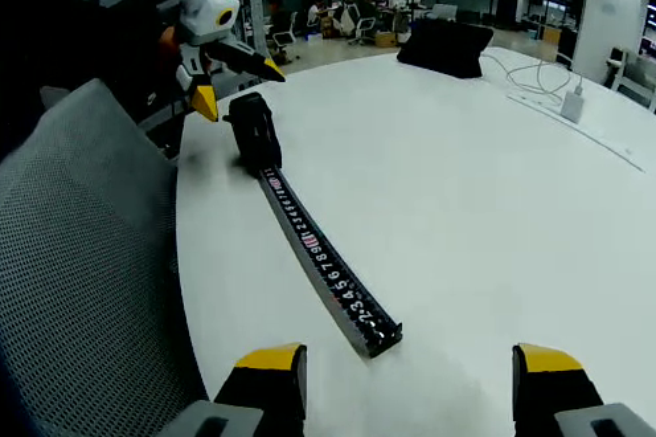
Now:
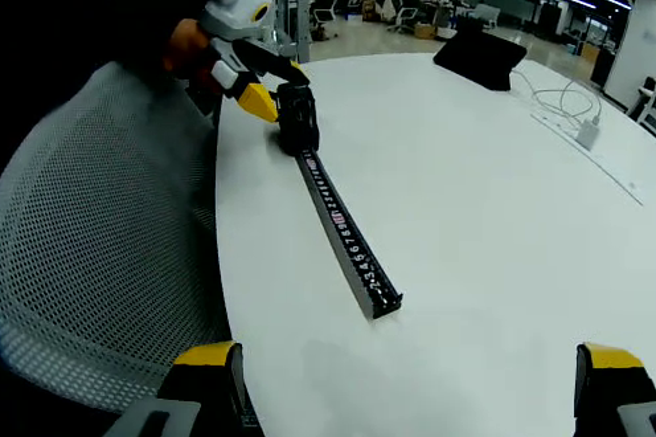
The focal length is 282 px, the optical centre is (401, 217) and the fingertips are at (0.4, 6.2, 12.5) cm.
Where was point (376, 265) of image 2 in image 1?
[363, 291]
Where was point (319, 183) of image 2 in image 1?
[285, 203]
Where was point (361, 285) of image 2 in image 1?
[348, 318]
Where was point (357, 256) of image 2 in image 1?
[338, 283]
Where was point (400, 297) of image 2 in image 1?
[399, 327]
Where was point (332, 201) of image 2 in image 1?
[301, 222]
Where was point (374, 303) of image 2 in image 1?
[367, 340]
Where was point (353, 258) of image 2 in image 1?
[334, 287]
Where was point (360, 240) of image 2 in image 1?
[339, 263]
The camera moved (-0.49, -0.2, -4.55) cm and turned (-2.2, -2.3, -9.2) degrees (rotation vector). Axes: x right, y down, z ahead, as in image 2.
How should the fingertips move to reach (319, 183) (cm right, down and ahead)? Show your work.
In image 1: (285, 203)
Lens distortion: too large to triangulate
Estimated depth: about 29.5 cm
Right of the camera: about -8.9 cm
Down from the camera: about -3.6 cm
Offset = (right, down, depth) - fingertips = (-8.9, -3.6, 29.5) - (0.4, 6.2, 12.5) = (-9.3, -9.8, 17.0) cm
Is that point where the fingertips would close? no
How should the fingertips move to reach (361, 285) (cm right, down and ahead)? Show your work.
In image 1: (348, 318)
Lens distortion: too large to triangulate
Estimated depth: about 21.5 cm
Right of the camera: about -3.1 cm
Down from the camera: about 5.4 cm
Offset = (right, down, depth) - fingertips = (-3.1, 5.4, 21.5) - (0.4, 6.2, 12.5) = (-3.5, -0.8, 9.0) cm
Is that point where the fingertips would close? no
